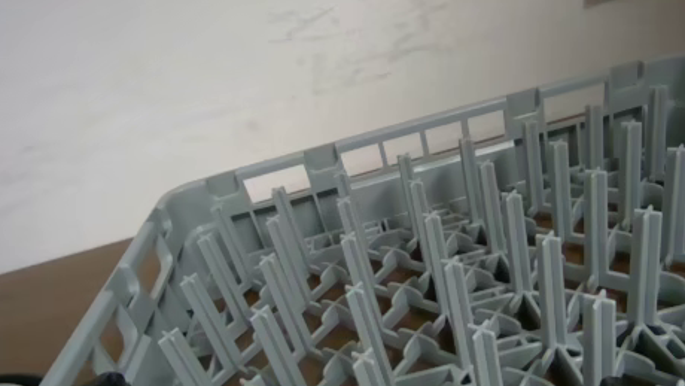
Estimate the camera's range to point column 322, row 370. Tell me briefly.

It's roughly 320 mm from the lens.

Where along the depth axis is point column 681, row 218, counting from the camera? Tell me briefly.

It's 329 mm away.

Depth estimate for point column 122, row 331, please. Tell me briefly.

Roughly 318 mm.

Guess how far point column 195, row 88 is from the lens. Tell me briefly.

574 mm, roughly.

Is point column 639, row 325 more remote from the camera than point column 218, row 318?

nope

